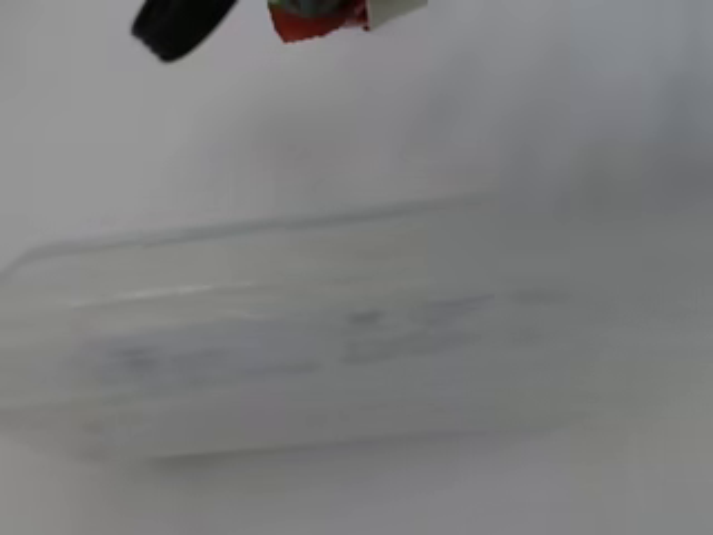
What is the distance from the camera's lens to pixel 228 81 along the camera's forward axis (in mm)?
427

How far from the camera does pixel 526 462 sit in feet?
0.952

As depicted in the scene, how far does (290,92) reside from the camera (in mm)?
416

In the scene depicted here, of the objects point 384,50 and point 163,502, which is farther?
point 384,50

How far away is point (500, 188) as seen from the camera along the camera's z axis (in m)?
0.358

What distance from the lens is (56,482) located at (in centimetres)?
30.6

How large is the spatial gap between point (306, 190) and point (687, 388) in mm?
211

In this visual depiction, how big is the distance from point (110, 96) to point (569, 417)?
0.330m

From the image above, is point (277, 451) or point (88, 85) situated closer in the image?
point (277, 451)

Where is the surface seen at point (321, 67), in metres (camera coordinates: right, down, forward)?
(-0.024, -0.125, 0.424)

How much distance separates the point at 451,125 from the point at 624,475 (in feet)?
0.672

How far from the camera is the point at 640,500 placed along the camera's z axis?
0.278 m

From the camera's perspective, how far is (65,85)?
0.439 m

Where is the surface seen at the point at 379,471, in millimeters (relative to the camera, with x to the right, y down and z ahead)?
(9, 89, 295)

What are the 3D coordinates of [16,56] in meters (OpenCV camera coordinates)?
(-0.231, -0.142, 0.459)

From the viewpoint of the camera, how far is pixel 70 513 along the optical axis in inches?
11.76

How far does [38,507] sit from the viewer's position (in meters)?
0.301

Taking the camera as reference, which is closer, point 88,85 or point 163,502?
point 163,502

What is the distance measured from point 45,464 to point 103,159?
0.588ft

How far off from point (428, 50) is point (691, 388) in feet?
0.804

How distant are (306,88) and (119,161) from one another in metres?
0.120
